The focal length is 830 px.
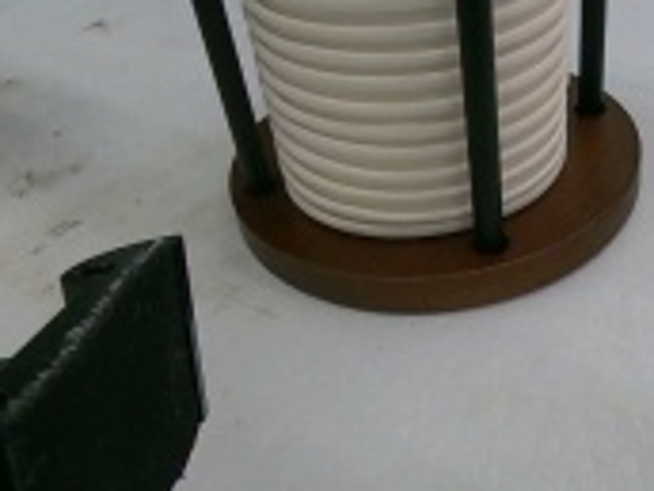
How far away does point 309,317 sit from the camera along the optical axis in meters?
0.190

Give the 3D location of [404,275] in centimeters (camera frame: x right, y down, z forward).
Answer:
(1.7, 0.7, 18.1)

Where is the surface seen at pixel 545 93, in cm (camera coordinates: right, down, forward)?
(4.9, -3.4, 18.2)

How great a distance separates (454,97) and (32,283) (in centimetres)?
11.9

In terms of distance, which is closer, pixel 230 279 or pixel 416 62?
pixel 416 62

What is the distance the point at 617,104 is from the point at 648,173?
2.2 centimetres

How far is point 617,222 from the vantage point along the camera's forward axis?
0.629 feet

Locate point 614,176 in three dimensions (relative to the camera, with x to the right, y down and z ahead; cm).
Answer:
(7.0, -1.7, 19.6)

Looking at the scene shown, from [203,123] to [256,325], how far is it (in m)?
0.101

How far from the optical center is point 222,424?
0.556 ft

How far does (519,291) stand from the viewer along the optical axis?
0.598 feet

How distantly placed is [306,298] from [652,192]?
93mm

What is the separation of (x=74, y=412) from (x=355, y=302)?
0.115 meters

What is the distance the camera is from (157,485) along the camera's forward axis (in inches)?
3.67

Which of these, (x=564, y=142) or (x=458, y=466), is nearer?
(x=458, y=466)

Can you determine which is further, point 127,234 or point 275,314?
point 127,234

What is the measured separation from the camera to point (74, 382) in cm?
7.7

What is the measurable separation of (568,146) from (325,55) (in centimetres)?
7.5

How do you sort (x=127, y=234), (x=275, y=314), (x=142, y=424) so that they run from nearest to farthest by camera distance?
(x=142, y=424), (x=275, y=314), (x=127, y=234)

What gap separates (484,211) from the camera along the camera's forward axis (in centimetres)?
17.4

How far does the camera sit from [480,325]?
17.8 cm

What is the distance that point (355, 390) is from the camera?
0.169 metres

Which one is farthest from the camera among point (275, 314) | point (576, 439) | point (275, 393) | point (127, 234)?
point (127, 234)
